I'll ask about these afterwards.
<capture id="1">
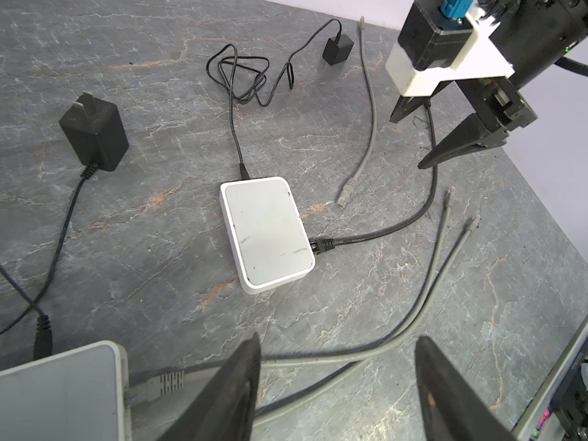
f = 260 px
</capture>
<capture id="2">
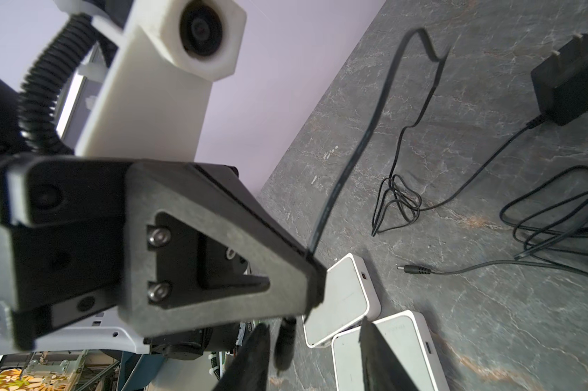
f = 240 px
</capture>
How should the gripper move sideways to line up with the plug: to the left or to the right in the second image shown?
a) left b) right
b

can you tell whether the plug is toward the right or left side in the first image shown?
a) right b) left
b

